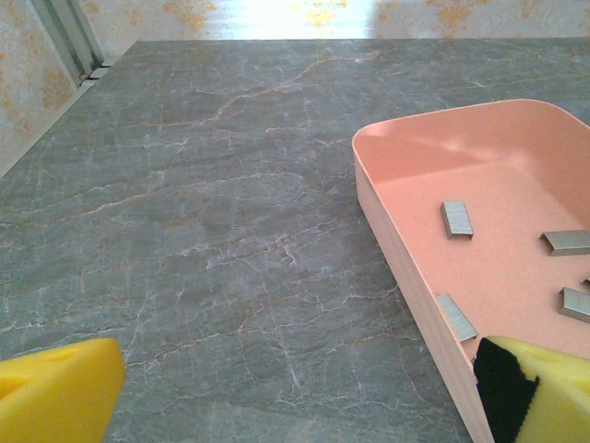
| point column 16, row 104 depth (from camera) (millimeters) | 373 |
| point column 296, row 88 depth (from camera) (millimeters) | 337 |
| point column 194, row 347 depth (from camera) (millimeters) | 175 |
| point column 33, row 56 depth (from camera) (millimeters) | 391 |
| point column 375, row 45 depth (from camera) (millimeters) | 390 |
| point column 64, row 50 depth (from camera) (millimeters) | 423 |
